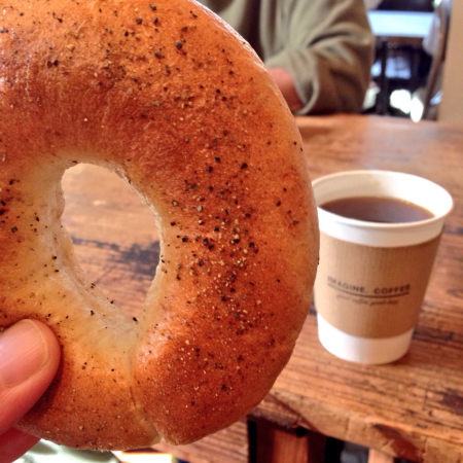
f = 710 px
- Distance from camera to the cup rim: does it exceed 80 cm? Return JSON.
- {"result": false}
- What is the distance between the camera and the black coffee (centimetres)? Return JSON.
- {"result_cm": 42.8}
- From this vantage point, how far off is the paper coffee cup located at (375, 265) (centimetres)? Return JSON.
- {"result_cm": 39.2}
- Is the point at (266, 102) farther from the camera than the point at (442, 394), or is it the other way around? Return JSON.
- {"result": "point at (442, 394)"}
- Is the point at (31, 218) further away from the camera than the point at (402, 334)? Return JSON.
- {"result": false}
